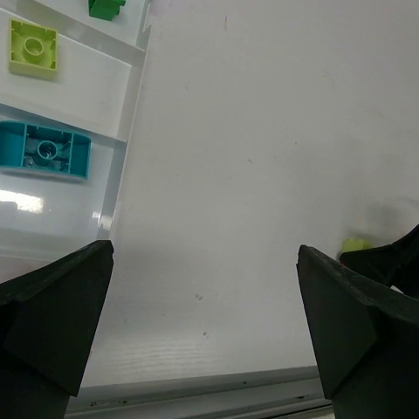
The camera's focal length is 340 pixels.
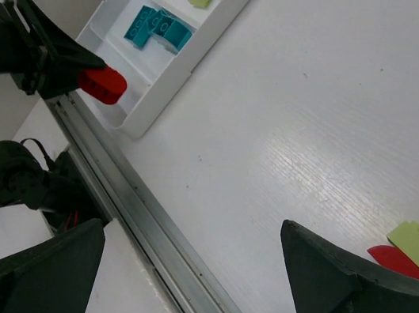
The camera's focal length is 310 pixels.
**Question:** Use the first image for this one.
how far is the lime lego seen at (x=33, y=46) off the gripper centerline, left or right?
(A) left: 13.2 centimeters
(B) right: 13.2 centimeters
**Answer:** A

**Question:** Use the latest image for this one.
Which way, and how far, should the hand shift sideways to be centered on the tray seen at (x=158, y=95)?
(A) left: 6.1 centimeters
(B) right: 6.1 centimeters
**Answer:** A

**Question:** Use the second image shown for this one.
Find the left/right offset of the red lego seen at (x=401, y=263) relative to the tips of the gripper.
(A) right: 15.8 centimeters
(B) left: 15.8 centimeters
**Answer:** A

